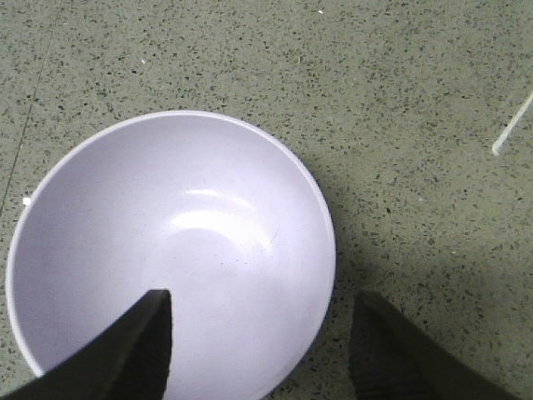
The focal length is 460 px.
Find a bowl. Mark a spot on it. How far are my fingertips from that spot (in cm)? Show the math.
Where the fingertips would meet: pixel (265, 324), depth ≈ 12.0 cm
Bowl: pixel (187, 202), depth ≈ 23.9 cm
Forward = object depth - fingertip depth = 23.9 - 12.0 = 11.9 cm
Right of the fingertips ≈ -4.0 cm
Down from the fingertips ≈ -3.3 cm
Straight-line distance = sqrt(forward^2 + right^2 + down^2) = sqrt(11.9^2 + (-4.0)^2 + (-3.3)^2) = 13.0 cm
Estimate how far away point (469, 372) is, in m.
0.081
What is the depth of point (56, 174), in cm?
20.4
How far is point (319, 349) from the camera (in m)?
0.227
